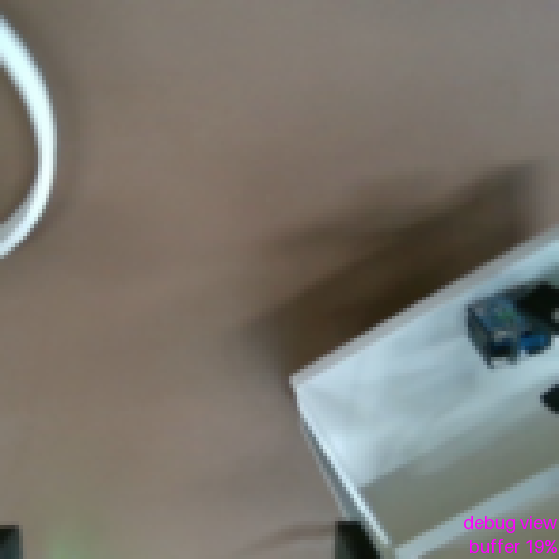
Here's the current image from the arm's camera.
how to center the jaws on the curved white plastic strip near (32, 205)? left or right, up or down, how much In the wrist camera view, aligning the jaws with the curved white plastic strip near (32, 205) takes a move of 9.3 cm left and 12.2 cm up.
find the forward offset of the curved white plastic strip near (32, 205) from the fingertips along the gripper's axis Ignoring sideways offset, the curved white plastic strip near (32, 205) is ahead of the fingertips along the tool axis by 14.5 cm.
